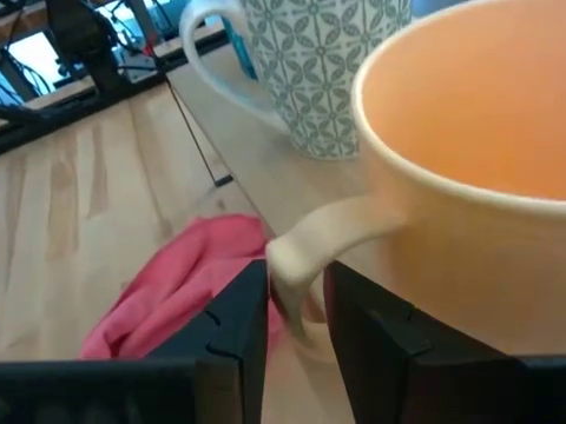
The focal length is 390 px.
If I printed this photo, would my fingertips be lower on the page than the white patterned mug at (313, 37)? Yes.
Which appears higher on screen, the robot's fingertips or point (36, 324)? In the frame, the robot's fingertips appear higher than point (36, 324).
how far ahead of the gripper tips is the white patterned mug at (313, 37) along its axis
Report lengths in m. Looking down the gripper's axis, the fingertips are behind the white patterned mug at (313, 37) by 0.078 m.
